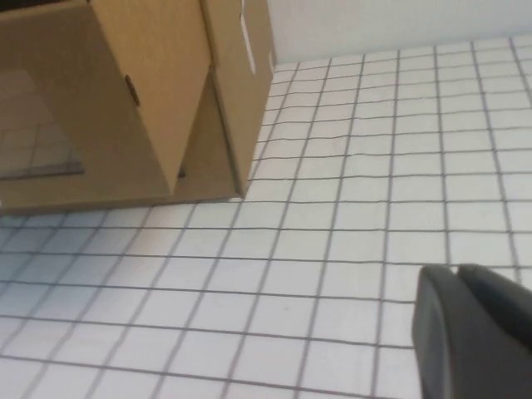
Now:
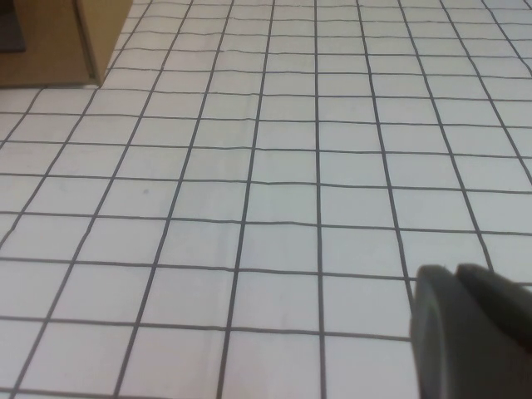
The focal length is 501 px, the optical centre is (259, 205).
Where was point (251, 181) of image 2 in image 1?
[384, 299]
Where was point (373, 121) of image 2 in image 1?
[507, 231]
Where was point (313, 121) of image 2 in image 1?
[444, 232]
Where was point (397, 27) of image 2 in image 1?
[528, 117]
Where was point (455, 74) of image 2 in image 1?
out of view
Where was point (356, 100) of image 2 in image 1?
[487, 207]
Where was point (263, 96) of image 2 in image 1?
[392, 204]
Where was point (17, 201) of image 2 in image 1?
[181, 317]
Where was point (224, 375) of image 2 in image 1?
out of view
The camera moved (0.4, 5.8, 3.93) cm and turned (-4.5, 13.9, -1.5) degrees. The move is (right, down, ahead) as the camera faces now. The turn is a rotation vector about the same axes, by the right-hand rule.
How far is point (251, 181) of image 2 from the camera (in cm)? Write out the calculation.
In image 1: (384, 299)
Lens distortion: small
Corrected for the turn = (384, 299) rotated by (4.5, -13.9, 1.5) degrees = (257, 258)
Shift in y = 258 - 181 = 77 px
Pixels from centre = 258 - 205 = 53 px
Depth = (focal length * move down - pixels from centre * move ahead) / shift = (501 * 5.8 - 53 * 3.93) / 77 = (2905.8 - 208.29) / 77 = 2697.51 / 77 = 35.0 cm
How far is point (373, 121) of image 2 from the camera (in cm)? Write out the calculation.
In image 1: (507, 231)
Lens distortion: small
Corrected for the turn = (507, 231) rotated by (4.5, -13.9, 1.5) degrees = (369, 195)
Shift in y = 195 - 121 = 74 px
Pixels from centre = 195 - 205 = -10 px
Depth = (focal length * move down - pixels from centre * move ahead) / shift = (501 * 5.8 - (-10) * 3.93) / 74 = (2905.8 - (-39.3)) / 74 = 2945.1 / 74 = 39.8 cm
